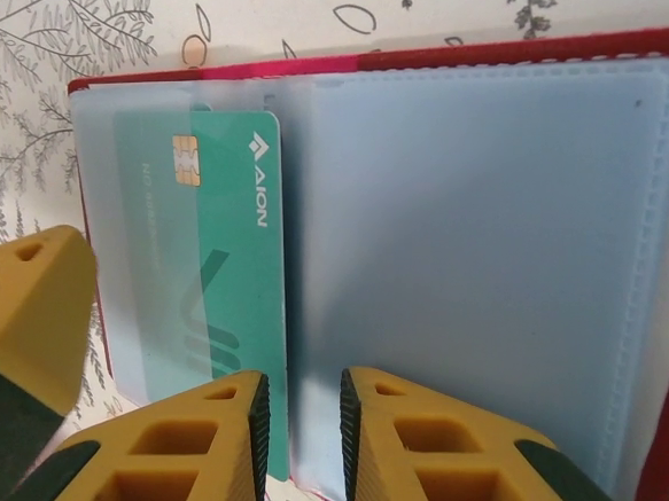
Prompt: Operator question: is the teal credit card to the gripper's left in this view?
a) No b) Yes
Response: b)

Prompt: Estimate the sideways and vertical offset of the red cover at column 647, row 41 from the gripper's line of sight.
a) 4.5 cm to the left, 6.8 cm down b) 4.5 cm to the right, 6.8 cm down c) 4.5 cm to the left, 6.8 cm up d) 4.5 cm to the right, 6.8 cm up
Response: d)

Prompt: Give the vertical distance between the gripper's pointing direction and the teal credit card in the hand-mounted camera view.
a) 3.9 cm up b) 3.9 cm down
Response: a)

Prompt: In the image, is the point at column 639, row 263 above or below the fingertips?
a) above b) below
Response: a)

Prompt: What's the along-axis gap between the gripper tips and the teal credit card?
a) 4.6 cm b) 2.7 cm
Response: b)

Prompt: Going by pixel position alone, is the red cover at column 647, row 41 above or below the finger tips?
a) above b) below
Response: a)

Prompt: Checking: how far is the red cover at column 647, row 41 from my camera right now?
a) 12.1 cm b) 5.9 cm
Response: b)

